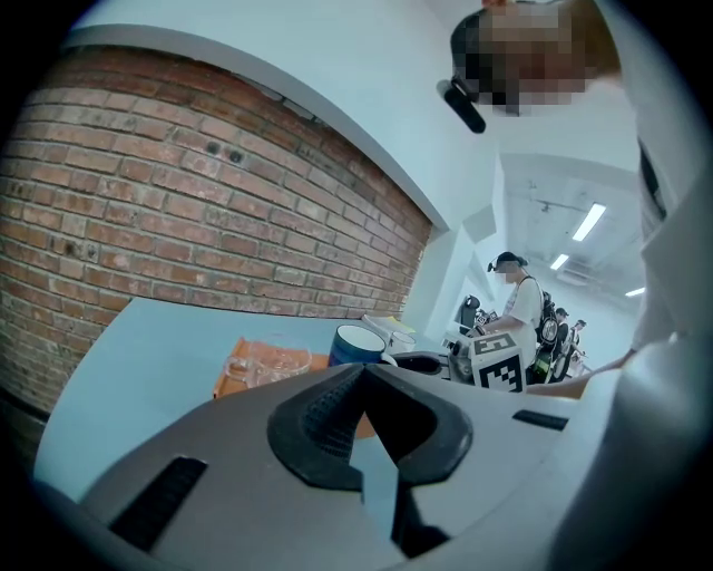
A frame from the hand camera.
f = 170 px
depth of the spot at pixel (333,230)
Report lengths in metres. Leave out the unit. 0.60
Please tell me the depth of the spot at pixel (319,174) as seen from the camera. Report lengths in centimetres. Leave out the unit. 50
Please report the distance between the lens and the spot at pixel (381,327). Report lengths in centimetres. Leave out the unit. 77
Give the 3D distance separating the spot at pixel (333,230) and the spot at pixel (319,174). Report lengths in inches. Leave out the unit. 8
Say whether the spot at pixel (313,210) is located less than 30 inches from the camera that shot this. yes
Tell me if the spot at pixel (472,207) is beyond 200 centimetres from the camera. no
